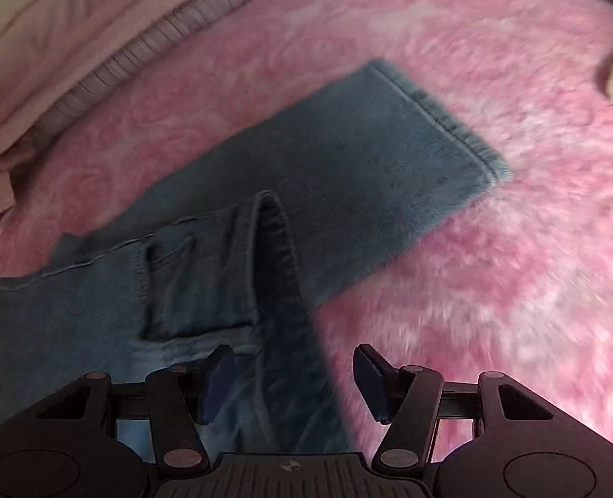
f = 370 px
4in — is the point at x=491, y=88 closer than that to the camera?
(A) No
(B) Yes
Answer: (A)
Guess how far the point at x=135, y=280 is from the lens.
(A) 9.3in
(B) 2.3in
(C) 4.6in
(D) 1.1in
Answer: (A)
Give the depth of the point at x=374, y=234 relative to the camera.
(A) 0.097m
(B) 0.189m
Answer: (B)
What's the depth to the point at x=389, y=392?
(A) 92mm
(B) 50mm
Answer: (A)
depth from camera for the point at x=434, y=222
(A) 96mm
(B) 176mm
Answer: (B)
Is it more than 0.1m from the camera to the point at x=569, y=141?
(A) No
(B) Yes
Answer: (B)
